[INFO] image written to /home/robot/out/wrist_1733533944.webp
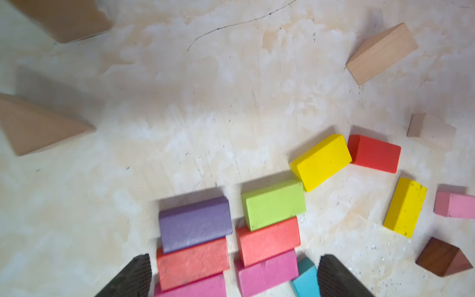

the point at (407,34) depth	212 millimeters.
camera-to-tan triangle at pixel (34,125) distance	135 millimeters.
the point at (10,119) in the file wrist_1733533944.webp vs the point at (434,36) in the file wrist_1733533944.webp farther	The point at (434,36) in the file wrist_1733533944.webp.
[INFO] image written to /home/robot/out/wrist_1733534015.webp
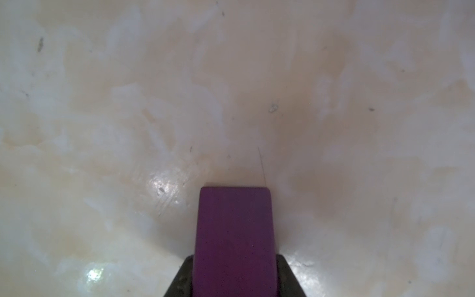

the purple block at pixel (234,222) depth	84 millimeters.
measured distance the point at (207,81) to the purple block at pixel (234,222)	51 millimeters.
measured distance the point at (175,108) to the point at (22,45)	64 millimeters.
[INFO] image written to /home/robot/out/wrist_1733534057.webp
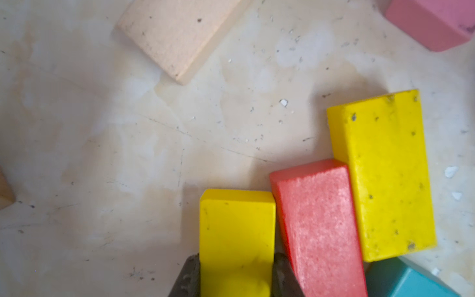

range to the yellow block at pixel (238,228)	85 millimeters.
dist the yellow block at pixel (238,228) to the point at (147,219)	44 millimeters.
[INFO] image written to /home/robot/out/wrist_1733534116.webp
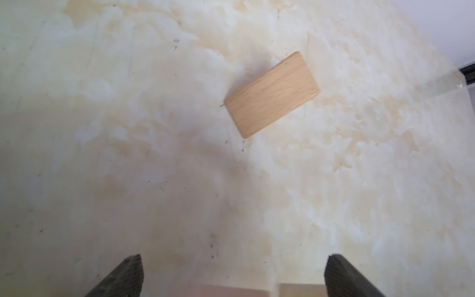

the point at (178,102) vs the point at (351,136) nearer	The point at (178,102).
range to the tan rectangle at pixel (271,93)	143 millimeters.
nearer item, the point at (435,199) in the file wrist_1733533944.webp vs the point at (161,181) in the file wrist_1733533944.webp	The point at (161,181) in the file wrist_1733533944.webp.
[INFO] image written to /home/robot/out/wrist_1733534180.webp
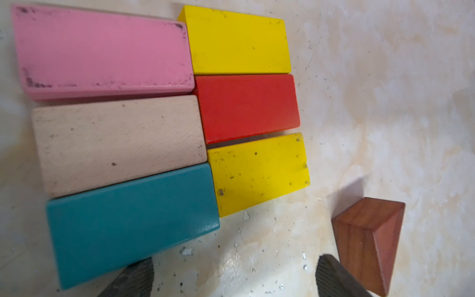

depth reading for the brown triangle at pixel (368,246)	144 millimeters.
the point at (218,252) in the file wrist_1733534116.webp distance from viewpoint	125 millimeters.
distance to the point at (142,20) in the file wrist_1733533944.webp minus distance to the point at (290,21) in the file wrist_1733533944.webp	-41 millimeters.
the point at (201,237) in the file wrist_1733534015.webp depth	81 millimeters.
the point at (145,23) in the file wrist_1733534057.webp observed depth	80 millimeters.
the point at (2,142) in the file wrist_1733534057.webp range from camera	92 millimeters.
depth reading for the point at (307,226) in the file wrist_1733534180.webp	148 millimeters.
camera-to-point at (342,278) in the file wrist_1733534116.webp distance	85 millimeters.
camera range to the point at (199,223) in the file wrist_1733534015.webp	84 millimeters.
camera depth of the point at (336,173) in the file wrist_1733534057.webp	86 millimeters.
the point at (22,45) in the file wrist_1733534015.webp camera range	82 millimeters.
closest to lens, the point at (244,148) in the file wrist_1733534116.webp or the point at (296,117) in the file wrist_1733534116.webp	The point at (244,148) in the file wrist_1733534116.webp.
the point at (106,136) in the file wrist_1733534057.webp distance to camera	94 millimeters.
